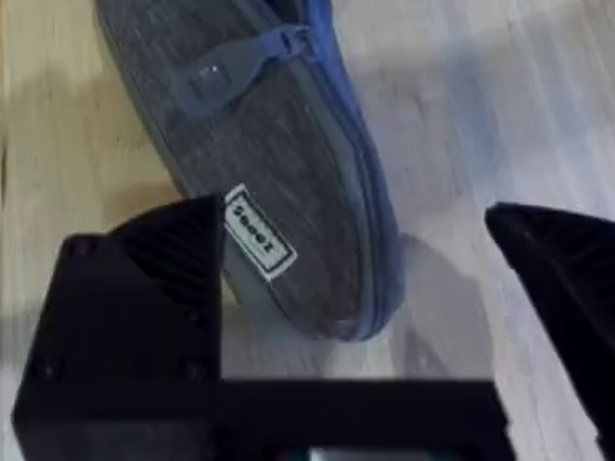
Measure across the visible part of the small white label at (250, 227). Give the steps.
True span ≈ 3.9 cm
Edge pixels: (227, 196), (284, 271)
Apparent span = sqrt((284 - 227)^2 + (271 - 196)^2) = 94 px
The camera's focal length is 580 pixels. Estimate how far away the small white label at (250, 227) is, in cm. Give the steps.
Depth = focal length * true span / apparent span = 580 * 3.9 / 94 = 24.1 cm
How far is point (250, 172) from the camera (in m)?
0.228
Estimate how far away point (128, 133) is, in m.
0.286
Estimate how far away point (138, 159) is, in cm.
28.2
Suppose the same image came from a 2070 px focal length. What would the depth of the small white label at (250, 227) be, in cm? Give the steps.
Depth = focal length * true span / apparent span = 2070 * 3.9 / 94 = 85.9 cm
